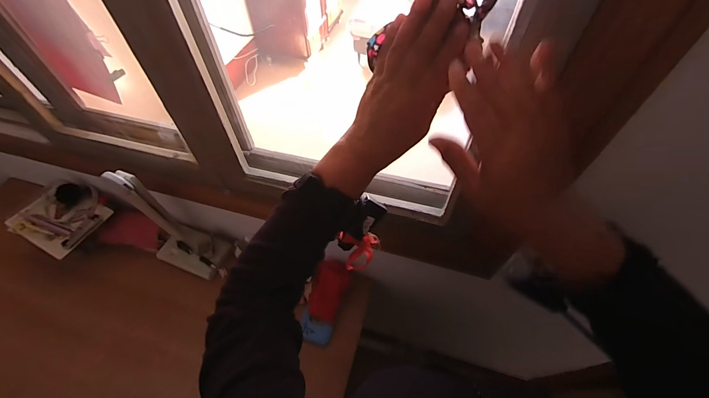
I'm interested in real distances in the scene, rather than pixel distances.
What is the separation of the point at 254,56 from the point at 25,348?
96.80 inches

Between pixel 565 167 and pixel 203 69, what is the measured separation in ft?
1.527

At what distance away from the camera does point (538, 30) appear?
0.251m

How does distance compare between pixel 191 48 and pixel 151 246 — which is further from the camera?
pixel 151 246

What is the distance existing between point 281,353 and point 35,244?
78.3cm

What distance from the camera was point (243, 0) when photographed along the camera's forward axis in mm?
2302

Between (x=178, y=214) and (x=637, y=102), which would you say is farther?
(x=178, y=214)

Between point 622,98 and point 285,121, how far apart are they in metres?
2.665

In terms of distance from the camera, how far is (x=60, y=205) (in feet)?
2.607

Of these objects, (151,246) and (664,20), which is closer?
(664,20)

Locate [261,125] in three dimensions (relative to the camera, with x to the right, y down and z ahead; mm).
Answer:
(-817, -643, 2674)

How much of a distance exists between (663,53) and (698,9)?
30 mm

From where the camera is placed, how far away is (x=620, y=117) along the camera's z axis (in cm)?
26.7

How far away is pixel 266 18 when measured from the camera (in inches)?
94.04

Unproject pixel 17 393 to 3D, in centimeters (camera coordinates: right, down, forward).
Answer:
(-67.9, 39.2, 61.5)

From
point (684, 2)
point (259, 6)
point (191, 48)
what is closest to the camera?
point (684, 2)

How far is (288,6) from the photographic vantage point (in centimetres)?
231.0

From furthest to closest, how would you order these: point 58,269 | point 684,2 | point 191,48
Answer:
point 58,269
point 191,48
point 684,2

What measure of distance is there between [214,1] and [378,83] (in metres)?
2.531

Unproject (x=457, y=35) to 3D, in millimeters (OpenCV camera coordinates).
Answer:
(92, -146, 272)

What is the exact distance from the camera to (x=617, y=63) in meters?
0.243

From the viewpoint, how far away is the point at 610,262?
27.4 centimetres

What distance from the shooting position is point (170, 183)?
66.9 centimetres
